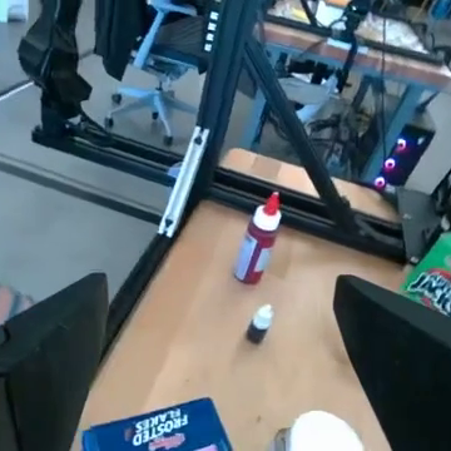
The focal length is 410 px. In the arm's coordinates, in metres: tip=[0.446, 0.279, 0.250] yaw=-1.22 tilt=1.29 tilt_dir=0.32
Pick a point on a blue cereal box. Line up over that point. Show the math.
Blue cereal box: pixel (179, 427)
Going straight down, the gripper lands: below the image
Gap right in the image ~ 0.003 m
Gap up in the image ~ 0.031 m
Image right, in the arm's axes = (cos(yaw), sin(yaw)) = (cos(-1.22), sin(-1.22)) = (0.344, -0.939)
Image up, in the arm's axes = (-sin(yaw), cos(yaw)) = (0.939, 0.344)
Move = gap right * image right + gap up * image up = 0.003 * (0.344, -0.939) + 0.031 * (0.939, 0.344) = (0.030, 0.008) m
Goal = tip + move = (0.446, 0.279) + (0.030, 0.008) = (0.476, 0.287) m
Distance to move = sqrt(0.030**2 + 0.008**2) = 0.031 m
Lined up already (within 0.02 m)? 0.031 >= 0.02, so no
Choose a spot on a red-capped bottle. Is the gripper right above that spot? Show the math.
Red-capped bottle: pixel (262, 227)
Going straight down, the gripper lands: below the image
Gap right in the image ~ 0.093 m
Gap up in the image ~ 0.271 m
Image right, in the arm's axes = (cos(yaw), sin(yaw)) = (cos(-1.22), sin(-1.22)) = (0.344, -0.939)
Image up, in the arm's axes = (-sin(yaw), cos(yaw)) = (0.939, 0.344)
Move = gap right * image right + gap up * image up = 0.093 * (0.344, -0.939) + 0.271 * (0.939, 0.344) = (0.286, 0.006) m
Goal = tip + move = (0.446, 0.279) + (0.286, 0.006) = (0.732, 0.285) m
Distance to move = sqrt(0.286**2 + 0.006**2) = 0.286 m
Lined up (within 0.02 m)? 0.286 >= 0.02, so no
